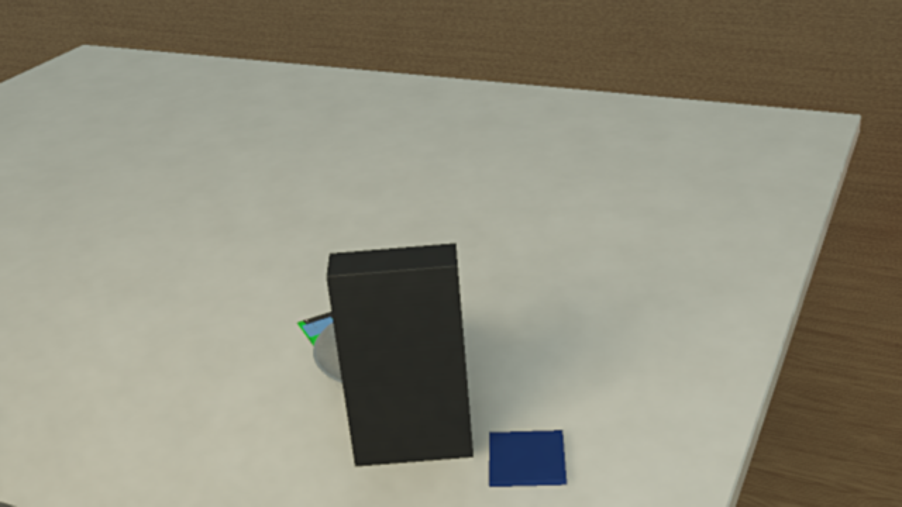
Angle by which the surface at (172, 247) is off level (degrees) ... 0
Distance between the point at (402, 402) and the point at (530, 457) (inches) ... 4.8
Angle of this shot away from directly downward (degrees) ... 61
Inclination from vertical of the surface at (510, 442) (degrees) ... 90
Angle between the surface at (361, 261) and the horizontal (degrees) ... 0
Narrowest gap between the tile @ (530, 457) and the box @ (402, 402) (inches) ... 0.5
